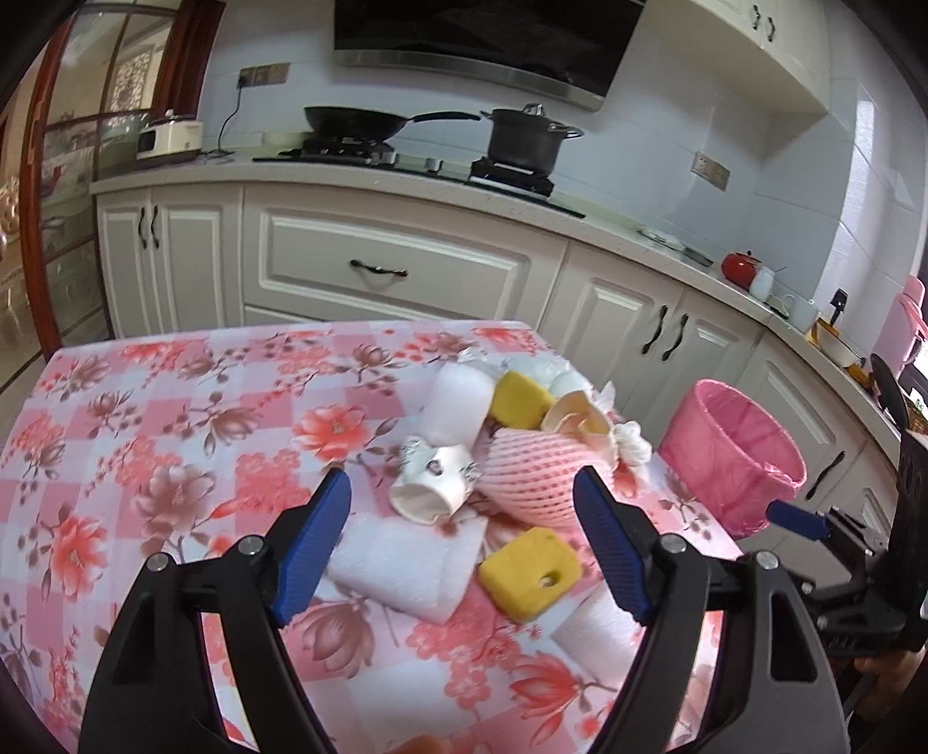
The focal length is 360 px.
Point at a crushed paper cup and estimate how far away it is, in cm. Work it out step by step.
Location: (432, 478)
Edges: (399, 472), (470, 493)
Size in pixels = sqrt((470 - 399)^2 + (493 - 472)^2) = 74 px
Real size ≈ 5.4 cm
Distance = focal length * real size / size in pixels = 360 * 5.4 / 74 = 26.3 cm
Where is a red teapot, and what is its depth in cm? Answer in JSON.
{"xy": [740, 267], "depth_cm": 88.6}
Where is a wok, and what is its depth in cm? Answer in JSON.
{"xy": [360, 118], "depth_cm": 70.9}
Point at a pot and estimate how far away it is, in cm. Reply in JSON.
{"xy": [525, 142], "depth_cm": 73.7}
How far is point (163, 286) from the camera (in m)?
0.780
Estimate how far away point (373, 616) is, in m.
0.192
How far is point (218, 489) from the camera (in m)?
0.231
